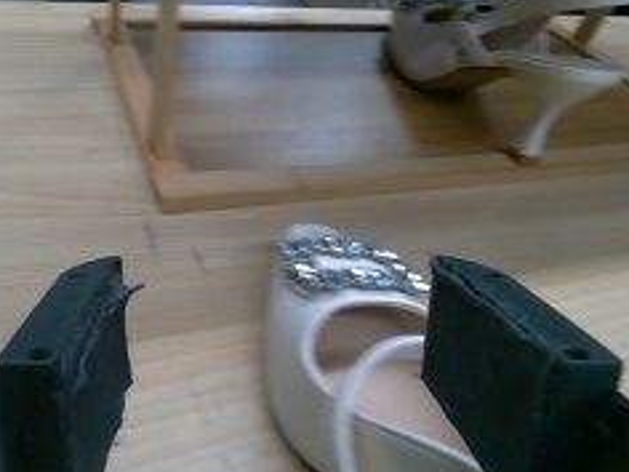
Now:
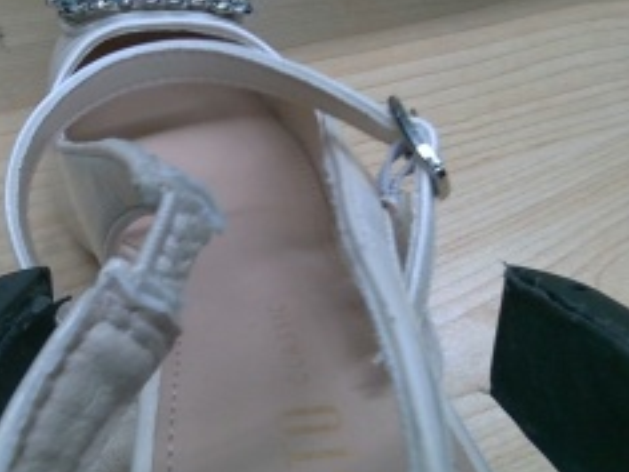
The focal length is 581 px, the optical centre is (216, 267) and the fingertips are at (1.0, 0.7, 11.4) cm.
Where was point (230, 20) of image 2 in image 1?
[413, 296]
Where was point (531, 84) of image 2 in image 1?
[605, 338]
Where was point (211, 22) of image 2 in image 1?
[405, 301]
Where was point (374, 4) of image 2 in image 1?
[474, 256]
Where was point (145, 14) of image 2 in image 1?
[363, 292]
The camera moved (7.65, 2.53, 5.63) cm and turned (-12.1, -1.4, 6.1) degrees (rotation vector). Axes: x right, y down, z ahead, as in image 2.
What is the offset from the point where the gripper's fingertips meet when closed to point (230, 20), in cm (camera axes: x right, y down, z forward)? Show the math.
Match in image 1: (413, 296)
Lens distortion: small
Without the rotation = (413, 296) rotated by (12.1, 1.4, -6.1) degrees = (428, 150)
Shift in x = 428 - 230 = 198 px
Pixels from centre = 428 - 216 = 212 px
Depth = (focal length * move right - pixels from centre * move ahead) / shift = (581 * 7.65 - 212 * 5.63) / 198 = (4444.65 - 1193.56) / 198 = 3251.09 / 198 = 16.4 cm
Right of the camera = (x - centre x) * depth / focal length = (230 - 216) * 16.4 / 581 = 0.4 cm
Down from the camera = (y - centre y) * depth / focal length = (20 - 267) * 16.4 / 581 = -7.0 cm
From the fingertips = (right, down, depth) - fingertips = (0.4, -7.0, 16.4) - (1.0, 0.7, 11.4) = (-0.6, -7.7, 5.0) cm
Is that point where the fingertips would close? no
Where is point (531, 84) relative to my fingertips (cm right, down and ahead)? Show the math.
Match in image 1: (605, 338)
Lens distortion: small
Without the rotation = (605, 338) rotated by (12.1, 1.4, -6.1) degrees = (626, 172)
Shift in x = 626 - 531 = 95 px
Pixels from centre = 626 - 216 = 410 px
Depth = (focal length * move right - pixels from centre * move ahead) / shift = (581 * 7.65 - 410 * 5.63) / 95 = (4444.65 - 2308.3) / 95 = 2136.35 / 95 = 22.5 cm
Right of the camera: about 12.4 cm
Down from the camera: about -7.1 cm
From the fingertips = (right, down, depth) - fingertips = (12.4, -7.1, 22.5) - (1.0, 0.7, 11.4) = (11.4, -7.8, 11.1) cm
Is that point where the fingertips would close? no
